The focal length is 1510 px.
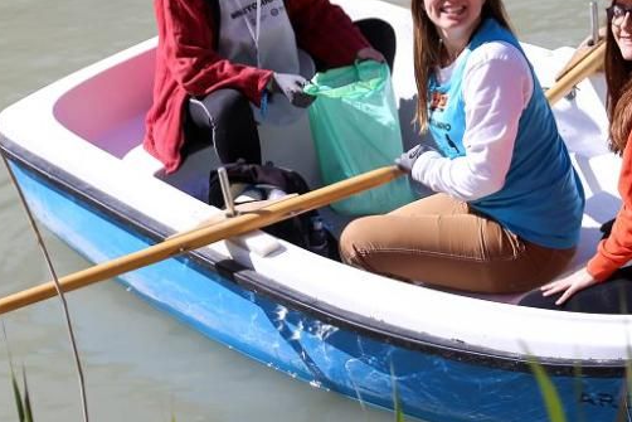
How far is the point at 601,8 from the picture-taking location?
6.47m

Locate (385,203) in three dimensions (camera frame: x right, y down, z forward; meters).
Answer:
(0.21, -0.02, 4.57)

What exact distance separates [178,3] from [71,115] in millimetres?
648

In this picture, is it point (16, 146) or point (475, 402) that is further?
point (16, 146)

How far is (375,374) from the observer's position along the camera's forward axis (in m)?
3.92

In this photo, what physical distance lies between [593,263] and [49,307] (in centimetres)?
198

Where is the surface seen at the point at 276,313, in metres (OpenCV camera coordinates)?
(-0.10, 0.27, 4.03)

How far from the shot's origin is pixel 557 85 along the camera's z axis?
4.41 meters

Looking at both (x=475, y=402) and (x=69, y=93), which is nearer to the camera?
(x=475, y=402)

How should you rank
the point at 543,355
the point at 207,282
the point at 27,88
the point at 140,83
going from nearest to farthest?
the point at 543,355 < the point at 207,282 < the point at 140,83 < the point at 27,88

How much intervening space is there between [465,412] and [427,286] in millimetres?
405

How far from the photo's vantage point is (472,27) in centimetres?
369

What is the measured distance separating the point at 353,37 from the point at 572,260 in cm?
126

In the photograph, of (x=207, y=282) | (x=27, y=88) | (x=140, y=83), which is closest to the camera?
(x=207, y=282)

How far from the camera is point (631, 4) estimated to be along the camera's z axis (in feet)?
11.0

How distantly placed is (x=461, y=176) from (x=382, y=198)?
0.83 metres

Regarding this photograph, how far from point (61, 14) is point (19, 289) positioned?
234 cm

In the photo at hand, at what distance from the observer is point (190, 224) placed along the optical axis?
417cm

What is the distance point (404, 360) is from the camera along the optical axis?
3.76m

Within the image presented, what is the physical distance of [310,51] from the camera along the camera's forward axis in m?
4.94

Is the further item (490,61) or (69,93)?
(69,93)

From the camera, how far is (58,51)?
6.71 meters

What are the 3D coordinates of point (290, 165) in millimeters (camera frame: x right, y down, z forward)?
(-84, -147, 4913)
